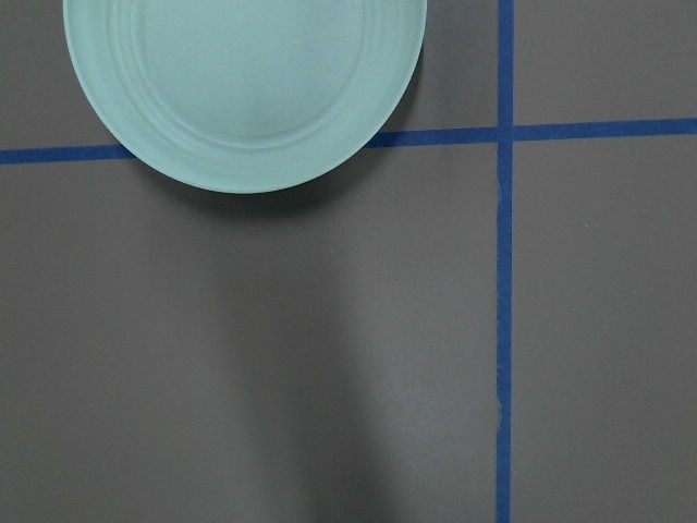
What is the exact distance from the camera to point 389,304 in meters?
0.357

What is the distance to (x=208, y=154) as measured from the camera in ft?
1.124

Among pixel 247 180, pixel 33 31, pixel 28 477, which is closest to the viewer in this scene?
pixel 247 180

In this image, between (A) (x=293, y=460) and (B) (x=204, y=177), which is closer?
(B) (x=204, y=177)

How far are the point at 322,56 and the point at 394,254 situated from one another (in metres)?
0.143

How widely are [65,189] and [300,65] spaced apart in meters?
0.192

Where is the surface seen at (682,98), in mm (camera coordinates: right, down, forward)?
(219, -106, 328)

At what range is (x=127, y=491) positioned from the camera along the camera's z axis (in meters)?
0.387

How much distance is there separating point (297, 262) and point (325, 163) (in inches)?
2.96

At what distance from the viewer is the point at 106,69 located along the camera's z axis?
337mm

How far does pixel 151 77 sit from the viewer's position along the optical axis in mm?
345

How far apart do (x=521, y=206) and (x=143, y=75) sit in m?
0.274

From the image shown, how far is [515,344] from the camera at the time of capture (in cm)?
35.3

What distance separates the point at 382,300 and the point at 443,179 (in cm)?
9.4

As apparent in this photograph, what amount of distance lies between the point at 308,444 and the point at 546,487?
0.574ft

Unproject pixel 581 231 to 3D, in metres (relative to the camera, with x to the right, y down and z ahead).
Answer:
(0.158, -0.019, 0.342)

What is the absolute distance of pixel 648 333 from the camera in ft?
1.135

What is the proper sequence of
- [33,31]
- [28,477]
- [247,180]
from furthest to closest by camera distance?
[28,477] > [33,31] > [247,180]

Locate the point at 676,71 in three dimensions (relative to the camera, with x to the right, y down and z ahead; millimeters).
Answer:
(215, -123, 327)

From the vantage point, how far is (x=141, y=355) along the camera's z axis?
1.228 feet

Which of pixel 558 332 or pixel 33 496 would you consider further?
pixel 33 496

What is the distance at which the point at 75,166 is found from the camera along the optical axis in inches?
14.29

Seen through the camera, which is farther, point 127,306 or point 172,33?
point 127,306
